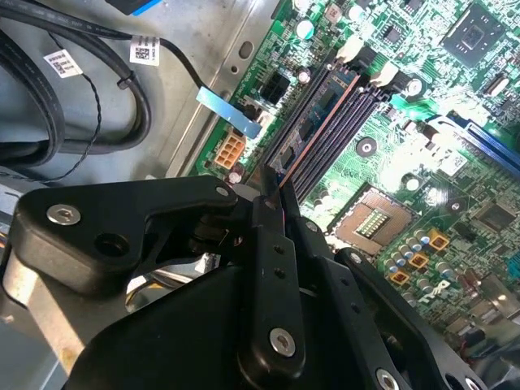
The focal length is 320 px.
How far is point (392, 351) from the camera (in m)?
0.091
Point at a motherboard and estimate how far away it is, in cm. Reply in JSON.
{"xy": [383, 101], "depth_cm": 16.1}
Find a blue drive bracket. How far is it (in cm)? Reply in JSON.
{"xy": [206, 97], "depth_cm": 15.7}
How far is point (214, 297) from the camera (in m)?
0.075
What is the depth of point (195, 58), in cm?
17.3
